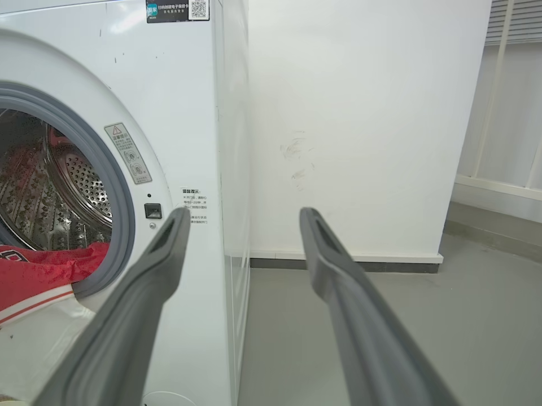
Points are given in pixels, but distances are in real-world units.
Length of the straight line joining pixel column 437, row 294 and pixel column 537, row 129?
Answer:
About 0.878 meters.
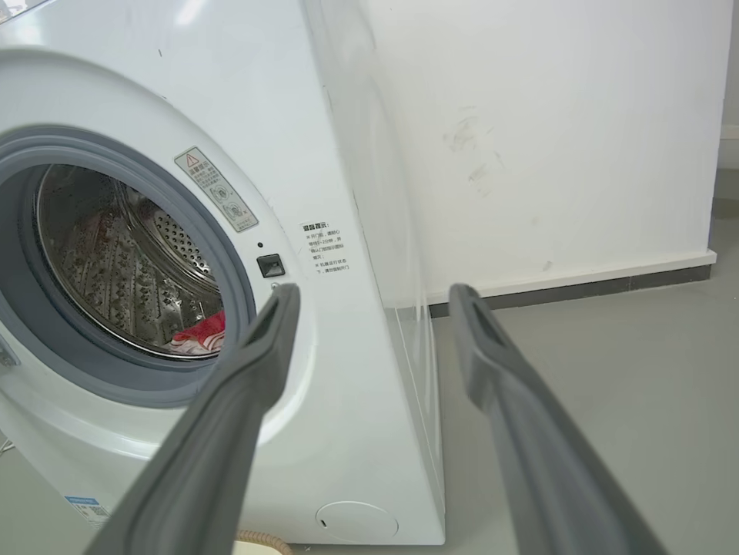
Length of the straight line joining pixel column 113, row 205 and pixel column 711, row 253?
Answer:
About 1.332 meters.
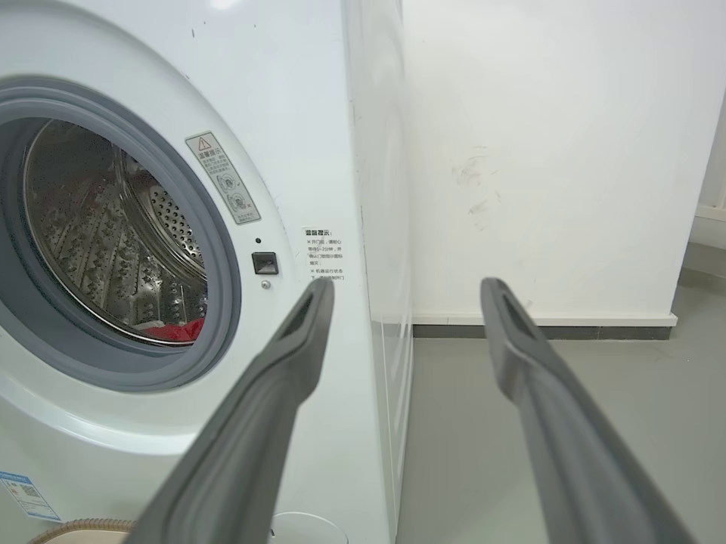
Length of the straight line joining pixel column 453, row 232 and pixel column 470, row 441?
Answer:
About 0.483 meters.
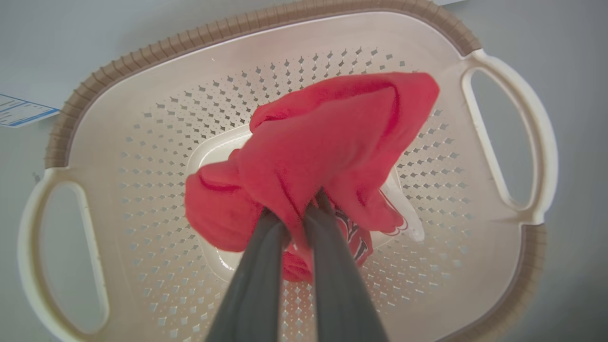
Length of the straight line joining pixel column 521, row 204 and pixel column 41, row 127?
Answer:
About 0.508 meters.
